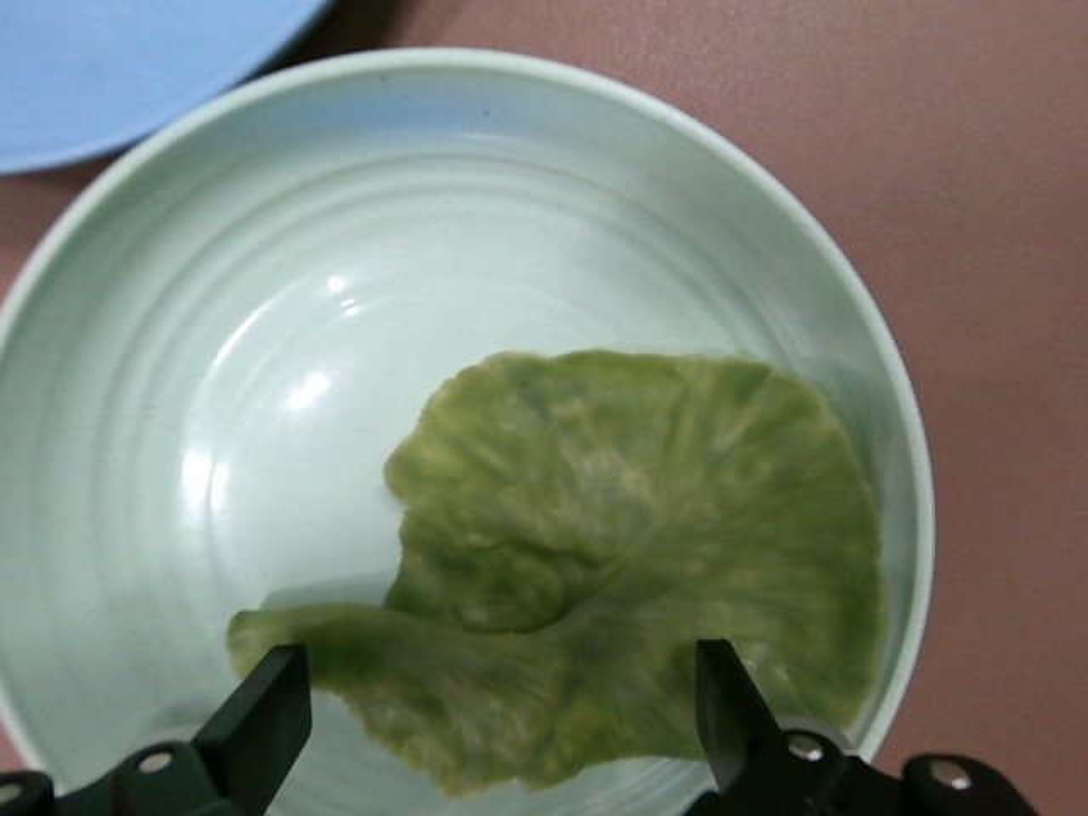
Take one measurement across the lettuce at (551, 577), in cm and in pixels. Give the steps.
Real span ≈ 9.8 cm
Endpoints: (531, 354), (570, 777)
Apparent span = √((570 − 531)² + (777 − 354)²) = 425 px
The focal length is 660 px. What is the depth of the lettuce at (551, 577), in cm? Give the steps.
Distance from the camera = focal length × real span / apparent span = 660 × 9.8 / 425 = 15.2 cm
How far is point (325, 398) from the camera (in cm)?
15.2
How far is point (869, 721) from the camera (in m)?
0.137
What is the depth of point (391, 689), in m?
0.145
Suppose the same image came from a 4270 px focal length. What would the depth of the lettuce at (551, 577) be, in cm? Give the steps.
Distance from the camera = focal length × real span / apparent span = 4270 × 9.8 / 425 = 98.5 cm
